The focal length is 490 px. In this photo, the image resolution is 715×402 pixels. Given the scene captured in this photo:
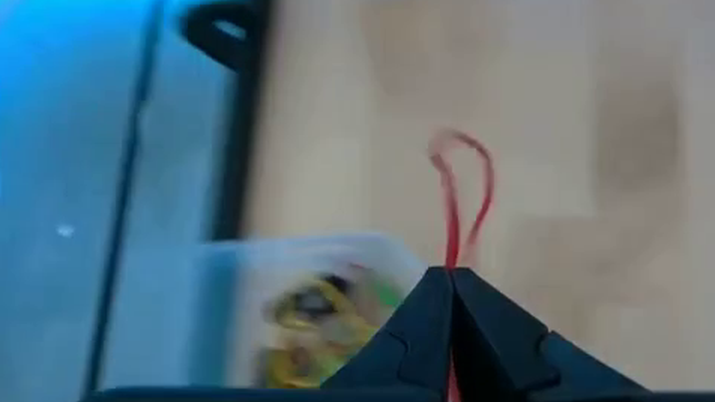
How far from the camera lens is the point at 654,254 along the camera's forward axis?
0.763ft

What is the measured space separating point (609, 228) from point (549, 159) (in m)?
0.05

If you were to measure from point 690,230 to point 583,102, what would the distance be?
0.09 meters

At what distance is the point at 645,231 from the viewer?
23.7cm

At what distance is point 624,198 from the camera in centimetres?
24.6

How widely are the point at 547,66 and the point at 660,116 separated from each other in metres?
0.07

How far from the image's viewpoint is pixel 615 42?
0.27m

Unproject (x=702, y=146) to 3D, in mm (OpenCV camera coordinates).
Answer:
(177, -28, 232)

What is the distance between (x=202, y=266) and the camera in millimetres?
369

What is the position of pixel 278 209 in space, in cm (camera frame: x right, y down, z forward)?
(-5.5, 0.6, 35.7)

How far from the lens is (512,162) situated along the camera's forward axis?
28.0 cm

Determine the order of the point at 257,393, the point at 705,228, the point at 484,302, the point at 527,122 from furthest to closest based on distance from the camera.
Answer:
the point at 527,122 → the point at 705,228 → the point at 484,302 → the point at 257,393

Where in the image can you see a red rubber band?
(461, 201)

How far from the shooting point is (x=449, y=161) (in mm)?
300

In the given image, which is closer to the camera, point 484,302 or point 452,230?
point 484,302

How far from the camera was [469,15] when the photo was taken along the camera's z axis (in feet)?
1.04

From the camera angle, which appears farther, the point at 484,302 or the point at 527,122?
the point at 527,122

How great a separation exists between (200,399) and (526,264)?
252 mm
